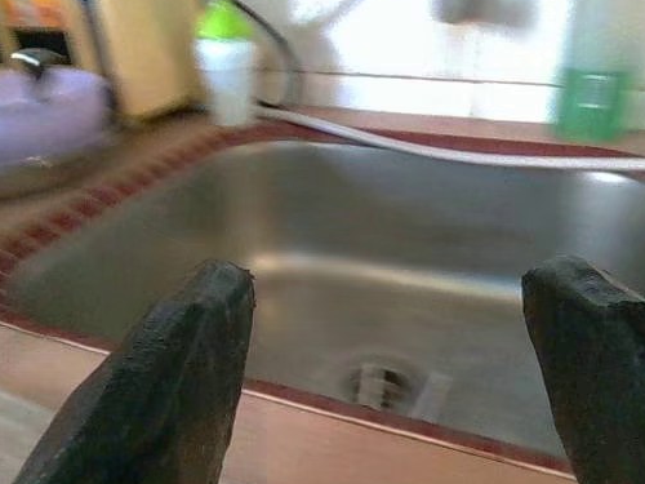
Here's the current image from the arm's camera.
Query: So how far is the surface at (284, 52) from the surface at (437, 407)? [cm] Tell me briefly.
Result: I'd say 39.3 centimeters.
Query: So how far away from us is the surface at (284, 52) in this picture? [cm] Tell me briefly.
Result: Maybe 56.2 centimeters.
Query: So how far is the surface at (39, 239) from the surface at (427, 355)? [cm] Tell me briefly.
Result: I'd say 31.3 centimeters.
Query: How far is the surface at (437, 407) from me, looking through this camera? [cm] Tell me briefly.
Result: I'd say 40.2 centimeters.
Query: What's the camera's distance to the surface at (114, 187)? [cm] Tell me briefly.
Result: 39.8 centimeters.
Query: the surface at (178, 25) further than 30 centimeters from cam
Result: Yes
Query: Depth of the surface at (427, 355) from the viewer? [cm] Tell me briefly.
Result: I'd estimate 45.5 centimeters.
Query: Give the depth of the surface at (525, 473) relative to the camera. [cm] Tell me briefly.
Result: It's roughly 16.1 centimeters from the lens.
